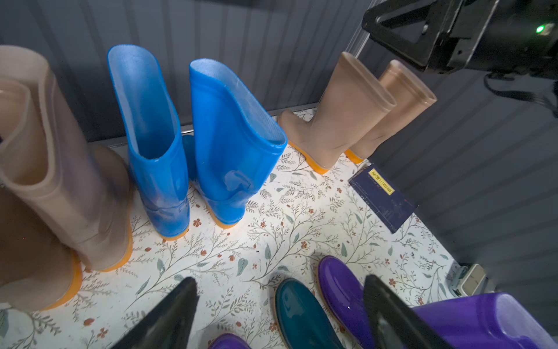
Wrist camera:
Operator: If a banner gradually covered the image from the top down, which of the bright blue boot at pixel [146, 166] or the beige boot at pixel [355, 103] would be hidden first?
Options: the bright blue boot | the beige boot
Robot: the beige boot
Operator: Which statement about distance from the camera is false: the bright blue boot at pixel [146, 166] is nearer or the beige boot at pixel [355, 103] is nearer?
Options: the beige boot is nearer | the bright blue boot is nearer
Robot: the beige boot is nearer
Operator: If tape were laid horizontally from the left edge of the picture, which would it reach only using more tape, the beige boot at pixel [355, 103] or the bright blue boot at pixel [146, 166]?
Options: the bright blue boot | the beige boot
Robot: the beige boot
Operator: If the arm slides the dark teal rain boot at pixel [303, 321] to the right in the image, does that move it toward or away from the bright blue boot at pixel [146, 166]?
Options: away from | toward
Robot: away from
Operator: Which of the bright blue boot at pixel [146, 166] or the beige boot at pixel [355, 103] could a straight wire from the camera reach only using the longer length?
Options: the beige boot | the bright blue boot
Robot: the beige boot
